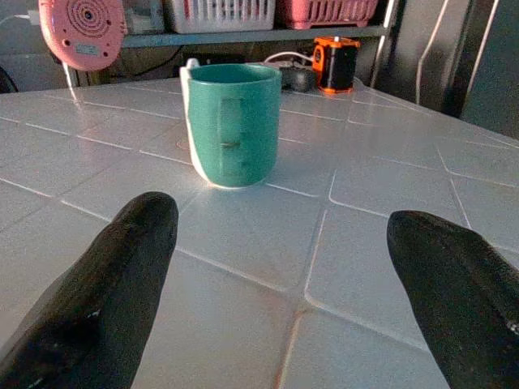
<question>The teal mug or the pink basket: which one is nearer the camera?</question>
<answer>the teal mug</answer>
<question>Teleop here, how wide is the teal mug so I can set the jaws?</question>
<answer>75 mm</answer>
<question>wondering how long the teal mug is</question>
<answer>113 mm</answer>
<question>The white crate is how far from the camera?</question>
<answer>654 mm</answer>
